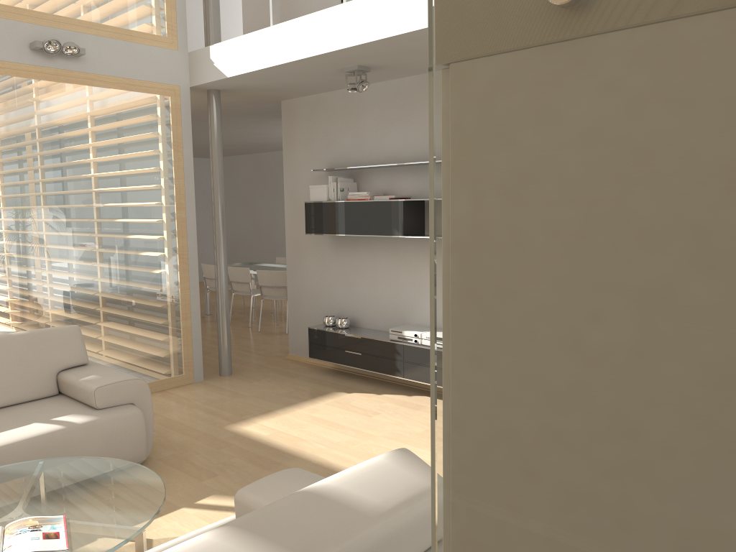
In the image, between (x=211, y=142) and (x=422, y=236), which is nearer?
(x=422, y=236)

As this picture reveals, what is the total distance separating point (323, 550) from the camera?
1563mm

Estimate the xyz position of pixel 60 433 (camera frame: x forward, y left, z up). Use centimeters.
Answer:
(353, 170, -87)

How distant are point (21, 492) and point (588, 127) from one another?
3197mm

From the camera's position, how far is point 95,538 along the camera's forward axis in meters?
2.44

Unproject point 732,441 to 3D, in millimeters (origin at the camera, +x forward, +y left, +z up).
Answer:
(288, -165, -75)

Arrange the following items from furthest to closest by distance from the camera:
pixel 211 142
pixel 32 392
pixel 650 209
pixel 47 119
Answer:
pixel 211 142, pixel 47 119, pixel 32 392, pixel 650 209

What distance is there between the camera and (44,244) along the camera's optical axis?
490cm

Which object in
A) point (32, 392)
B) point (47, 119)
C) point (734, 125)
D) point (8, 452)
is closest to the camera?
point (734, 125)

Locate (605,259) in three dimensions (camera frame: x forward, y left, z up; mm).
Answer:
(319, -119, 8)

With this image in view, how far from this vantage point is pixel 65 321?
505cm

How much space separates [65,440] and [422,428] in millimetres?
2356

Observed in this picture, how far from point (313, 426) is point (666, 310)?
457 cm

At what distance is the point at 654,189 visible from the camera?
30 centimetres

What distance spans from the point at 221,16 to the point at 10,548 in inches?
336

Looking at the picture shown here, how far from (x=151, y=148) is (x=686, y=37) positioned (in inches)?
223

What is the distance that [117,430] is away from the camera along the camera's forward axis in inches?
148

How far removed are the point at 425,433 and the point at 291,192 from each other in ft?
10.2

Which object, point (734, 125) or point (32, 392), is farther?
point (32, 392)

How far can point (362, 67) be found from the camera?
4983 mm

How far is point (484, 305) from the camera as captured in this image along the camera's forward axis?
371 millimetres

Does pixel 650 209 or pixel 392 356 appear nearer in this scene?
pixel 650 209

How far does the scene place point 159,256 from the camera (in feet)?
18.4
